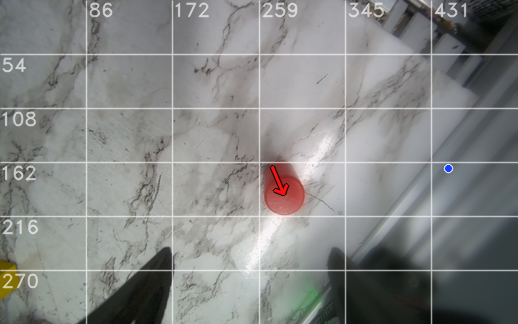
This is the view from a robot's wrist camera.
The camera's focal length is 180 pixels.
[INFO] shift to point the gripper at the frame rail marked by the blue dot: 172 millimetres right, then 8 millimetres up.
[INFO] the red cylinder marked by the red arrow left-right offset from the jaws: 25 millimetres right.
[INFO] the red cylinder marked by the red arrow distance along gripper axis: 45 millimetres.
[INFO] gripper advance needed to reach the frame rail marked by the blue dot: 72 millimetres.
